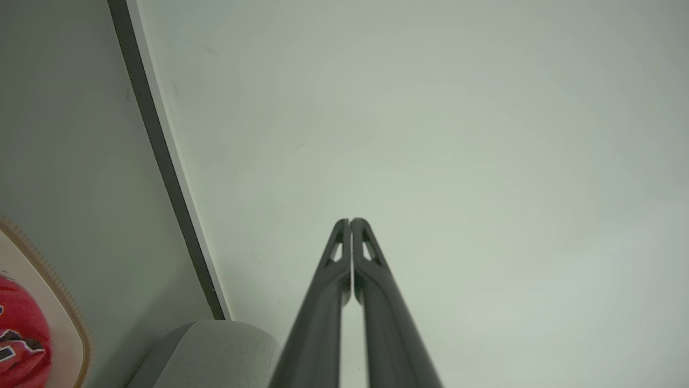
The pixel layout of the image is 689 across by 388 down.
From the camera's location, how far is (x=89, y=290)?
480 mm

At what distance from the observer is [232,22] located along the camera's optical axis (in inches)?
20.02

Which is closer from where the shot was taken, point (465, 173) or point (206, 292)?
point (465, 173)

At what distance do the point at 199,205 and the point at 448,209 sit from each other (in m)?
0.684

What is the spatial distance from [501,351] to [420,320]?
1.300 ft

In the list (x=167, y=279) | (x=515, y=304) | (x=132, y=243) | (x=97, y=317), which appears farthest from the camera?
(x=515, y=304)

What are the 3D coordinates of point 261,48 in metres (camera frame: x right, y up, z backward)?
(-0.172, 0.325, -0.530)

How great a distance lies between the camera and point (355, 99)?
575mm

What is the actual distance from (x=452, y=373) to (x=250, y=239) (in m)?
1.018

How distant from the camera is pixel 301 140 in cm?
62.4

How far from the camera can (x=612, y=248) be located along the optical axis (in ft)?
2.451

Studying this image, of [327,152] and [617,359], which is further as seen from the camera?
[617,359]

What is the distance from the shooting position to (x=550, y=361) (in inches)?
40.96

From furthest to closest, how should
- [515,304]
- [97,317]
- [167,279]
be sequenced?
[515,304]
[167,279]
[97,317]

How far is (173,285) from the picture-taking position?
0.726m

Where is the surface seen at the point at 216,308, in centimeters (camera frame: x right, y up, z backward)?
(-45.8, -36.7, -91.7)

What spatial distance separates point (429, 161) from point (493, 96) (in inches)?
7.61

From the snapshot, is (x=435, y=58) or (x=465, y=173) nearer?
(x=435, y=58)

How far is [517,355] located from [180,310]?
1.248 meters

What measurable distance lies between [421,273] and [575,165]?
1.623ft

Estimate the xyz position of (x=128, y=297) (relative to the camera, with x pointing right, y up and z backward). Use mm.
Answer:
(-496, -211, -575)

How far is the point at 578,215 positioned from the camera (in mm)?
697

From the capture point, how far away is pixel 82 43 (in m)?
0.448
